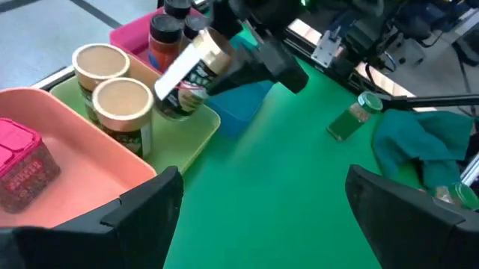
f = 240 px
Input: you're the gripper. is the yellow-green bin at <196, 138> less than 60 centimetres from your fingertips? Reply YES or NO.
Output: YES
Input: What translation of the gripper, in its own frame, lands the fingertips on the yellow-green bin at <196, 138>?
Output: 8.4 centimetres left, 8.1 centimetres down and 26.9 centimetres forward
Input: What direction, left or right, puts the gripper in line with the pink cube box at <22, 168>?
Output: Left
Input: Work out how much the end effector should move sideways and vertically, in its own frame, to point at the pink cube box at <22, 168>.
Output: 22.4 centimetres left and 5.4 centimetres down
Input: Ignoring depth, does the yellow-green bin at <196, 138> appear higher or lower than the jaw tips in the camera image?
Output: Higher
